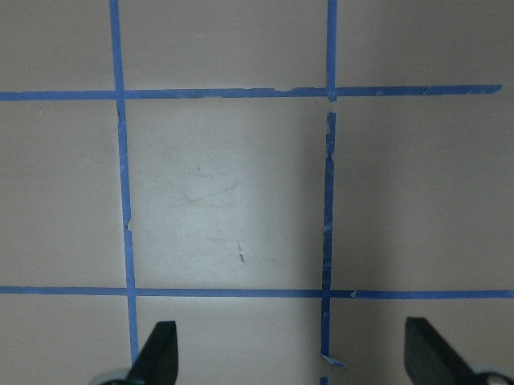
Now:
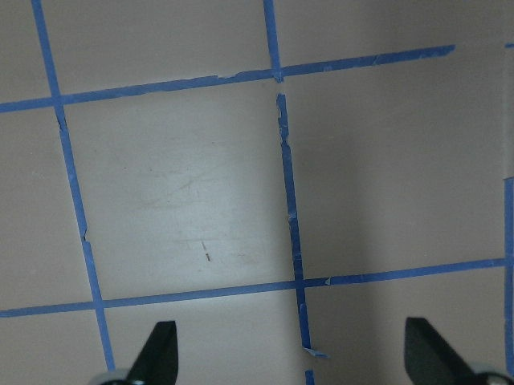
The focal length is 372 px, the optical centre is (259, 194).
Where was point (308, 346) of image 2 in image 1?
[327, 353]
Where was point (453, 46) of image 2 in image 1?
[500, 86]
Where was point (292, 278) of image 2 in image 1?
[319, 287]
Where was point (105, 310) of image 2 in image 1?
[137, 297]
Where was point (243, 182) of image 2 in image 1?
[285, 191]
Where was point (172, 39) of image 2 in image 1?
[236, 50]
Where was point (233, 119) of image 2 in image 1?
[283, 130]
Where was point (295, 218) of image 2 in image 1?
[329, 230]
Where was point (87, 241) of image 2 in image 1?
[129, 229]
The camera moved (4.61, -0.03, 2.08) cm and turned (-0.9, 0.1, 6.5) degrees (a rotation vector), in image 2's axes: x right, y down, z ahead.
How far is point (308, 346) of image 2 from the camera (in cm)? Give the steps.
In image 1: (327, 353)
Lens distortion: small
With the camera's turn undone = (327, 353) rotated by (0.9, -0.1, -6.5) degrees = (343, 337)
Parallax in x = 343 − 308 = 35 px
Pixels from centre = 343 − 259 = 84 px
Depth = (focal length × move right − pixels from centre × move ahead) ÷ parallax = (372 × 4.61 − 84 × 2.08) ÷ 35 = (1714.92 − 174.72) ÷ 35 = 1540.2 ÷ 35 = 44.0 cm
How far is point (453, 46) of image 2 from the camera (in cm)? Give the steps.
In image 1: (500, 86)
Lens distortion: small
With the camera's turn undone = (500, 86) rotated by (0.9, -0.1, -6.5) degrees = (486, 53)
Parallax in x = 486 − 453 = 33 px
Pixels from centre = 486 − 259 = 227 px
Depth = (focal length × move right − pixels from centre × move ahead) ÷ parallax = (372 × 4.61 − 227 × 2.08) ÷ 33 = (1714.92 − 472.16) ÷ 33 = 1242.76 ÷ 33 = 37.7 cm
